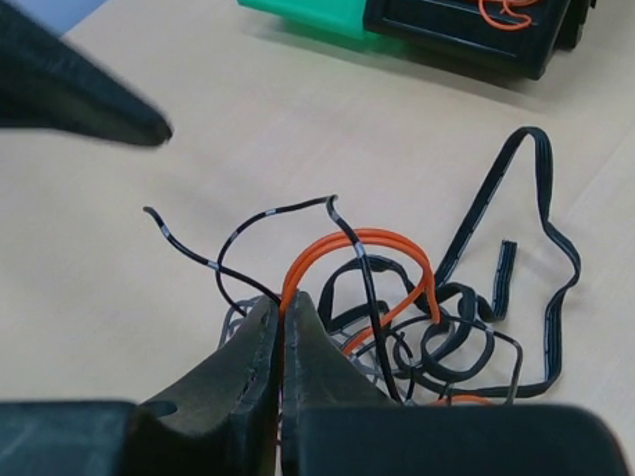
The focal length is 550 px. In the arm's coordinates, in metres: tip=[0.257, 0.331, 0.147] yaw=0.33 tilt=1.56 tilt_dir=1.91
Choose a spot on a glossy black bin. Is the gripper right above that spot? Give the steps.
Glossy black bin: at (415, 6)
Where the gripper would land: (377, 448)
Error right in the picture: about 0.057 m
Error up in the picture: about 0.235 m
Picture right, in the arm's axes = (cos(yaw), sin(yaw)) = (cos(0.33), sin(0.33)) = (0.946, 0.324)
Picture up, in the arm's axes = (-sin(yaw), cos(yaw)) = (-0.324, 0.946)
Move = error right * picture right + error up * picture up = 0.057 * (0.946, 0.324) + 0.235 * (-0.324, 0.946) = (-0.022, 0.241) m
Goal = tip + move = (0.257, 0.331) + (-0.022, 0.241) = (0.235, 0.572) m
Distance to move = sqrt((-0.022)^2 + 0.241^2) = 0.242 m
Lined up (within 0.02 m)? 0.242 >= 0.02, so no
